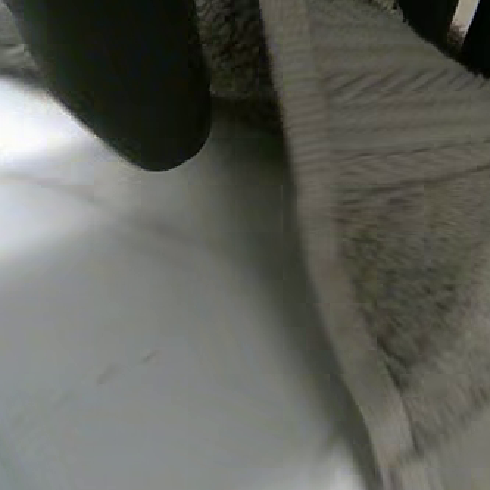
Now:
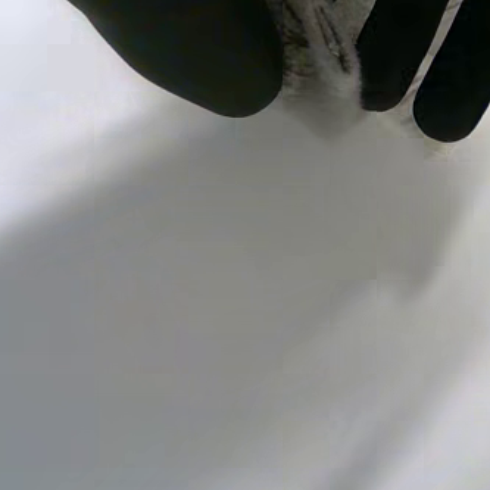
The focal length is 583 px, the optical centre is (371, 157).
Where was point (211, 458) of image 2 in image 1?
out of view
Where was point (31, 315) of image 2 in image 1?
out of view
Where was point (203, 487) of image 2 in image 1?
out of view
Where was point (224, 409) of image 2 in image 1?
out of view
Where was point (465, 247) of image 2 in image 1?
out of view
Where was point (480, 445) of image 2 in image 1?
out of view
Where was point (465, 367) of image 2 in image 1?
out of view
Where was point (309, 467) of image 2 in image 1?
out of view
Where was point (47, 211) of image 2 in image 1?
out of view
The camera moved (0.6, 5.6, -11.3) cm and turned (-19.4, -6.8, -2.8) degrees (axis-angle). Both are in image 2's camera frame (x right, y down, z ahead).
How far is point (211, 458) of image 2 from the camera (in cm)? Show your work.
In image 1: out of view, so can't triangulate
Depth by eye ≈ 15.3 cm
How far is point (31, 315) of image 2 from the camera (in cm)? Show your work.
In image 1: out of view, so can't triangulate
Depth by eye ≈ 14.7 cm
